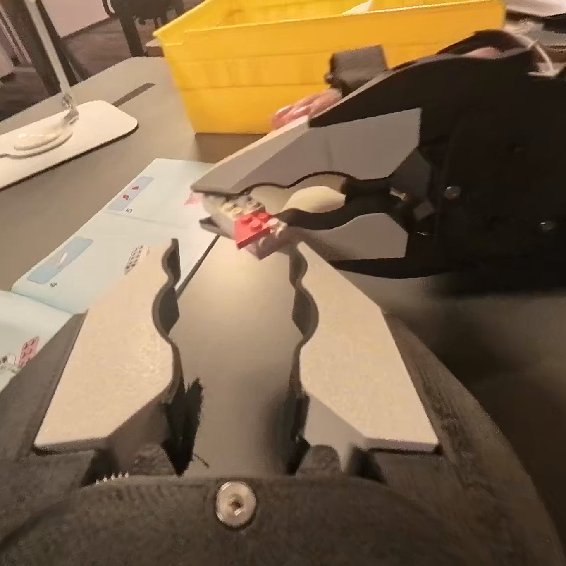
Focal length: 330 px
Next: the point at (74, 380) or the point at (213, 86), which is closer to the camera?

The point at (74, 380).

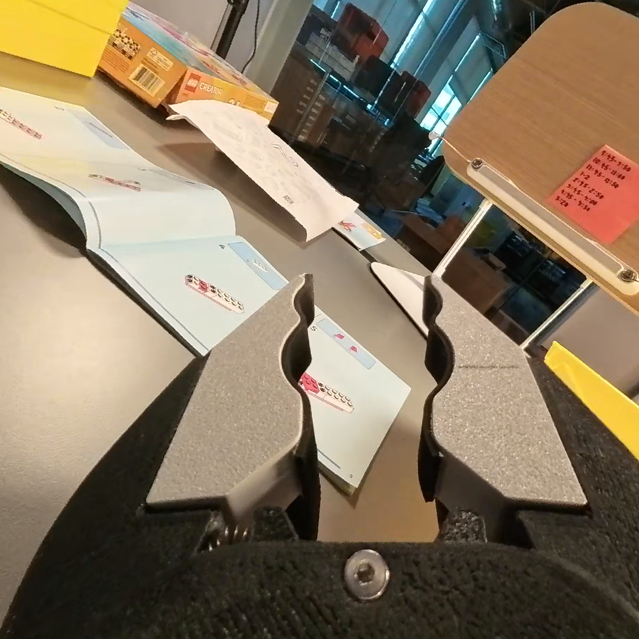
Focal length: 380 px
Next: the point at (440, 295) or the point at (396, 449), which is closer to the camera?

The point at (440, 295).

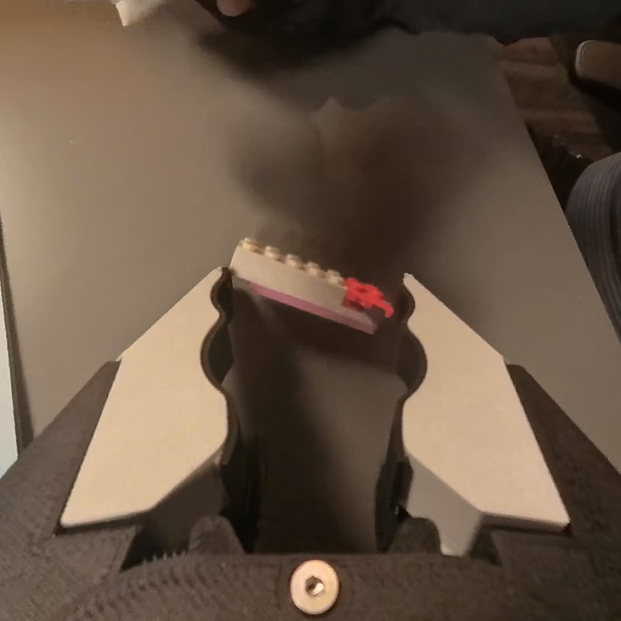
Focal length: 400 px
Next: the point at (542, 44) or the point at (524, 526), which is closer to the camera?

The point at (524, 526).

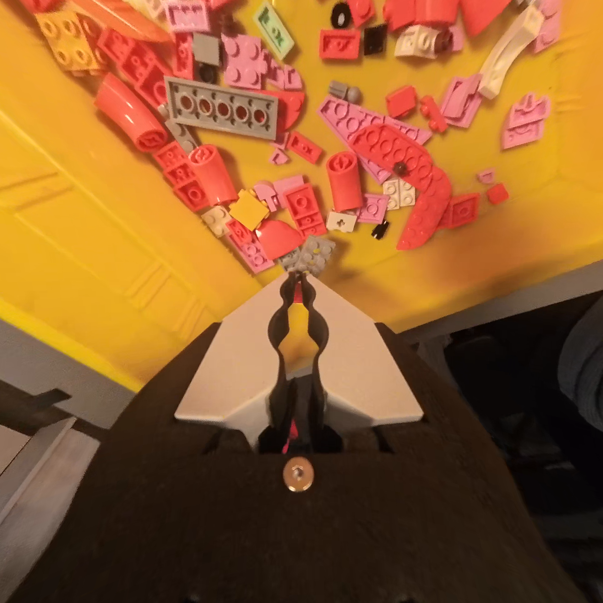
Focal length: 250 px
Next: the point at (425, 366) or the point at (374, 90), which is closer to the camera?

The point at (425, 366).

